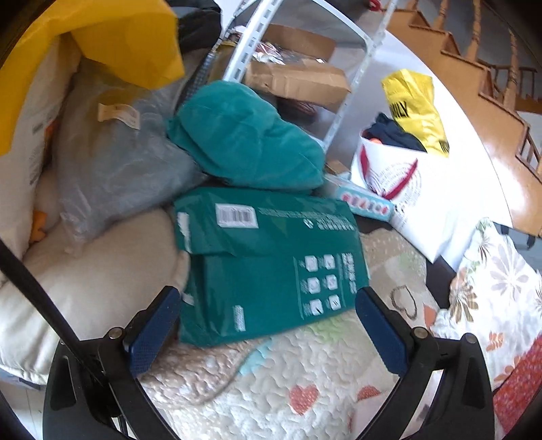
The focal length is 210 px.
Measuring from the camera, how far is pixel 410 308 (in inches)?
16.18

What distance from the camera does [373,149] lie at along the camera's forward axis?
0.470 m

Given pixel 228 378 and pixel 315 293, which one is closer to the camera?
pixel 228 378

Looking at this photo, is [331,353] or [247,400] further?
[331,353]

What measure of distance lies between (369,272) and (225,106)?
469mm

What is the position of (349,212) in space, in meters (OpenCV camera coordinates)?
(0.165, -0.030, 0.402)

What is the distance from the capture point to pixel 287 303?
0.269 metres

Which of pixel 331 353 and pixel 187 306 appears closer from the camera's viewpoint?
pixel 187 306

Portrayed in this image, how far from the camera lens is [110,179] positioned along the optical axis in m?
0.188

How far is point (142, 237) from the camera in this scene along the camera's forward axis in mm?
194

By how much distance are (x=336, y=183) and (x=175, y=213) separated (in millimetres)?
351

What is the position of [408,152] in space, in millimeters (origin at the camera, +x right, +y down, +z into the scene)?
(358, -190, 419)

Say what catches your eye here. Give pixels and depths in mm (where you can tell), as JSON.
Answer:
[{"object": "green printed package", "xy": [271, 261], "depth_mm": 279}, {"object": "teal cushion", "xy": [244, 139], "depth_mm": 333}, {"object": "white tote bag", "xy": [407, 190], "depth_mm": 472}, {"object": "floral cloth", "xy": [495, 291]}, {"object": "cream pillow", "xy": [91, 284]}, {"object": "grey bagged pillow", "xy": [115, 159], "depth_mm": 200}]

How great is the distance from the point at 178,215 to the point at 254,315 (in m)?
0.157

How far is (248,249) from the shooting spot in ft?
0.882

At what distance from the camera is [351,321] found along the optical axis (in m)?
0.323

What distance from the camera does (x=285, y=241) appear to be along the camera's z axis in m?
0.301

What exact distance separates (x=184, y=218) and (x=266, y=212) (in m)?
0.122
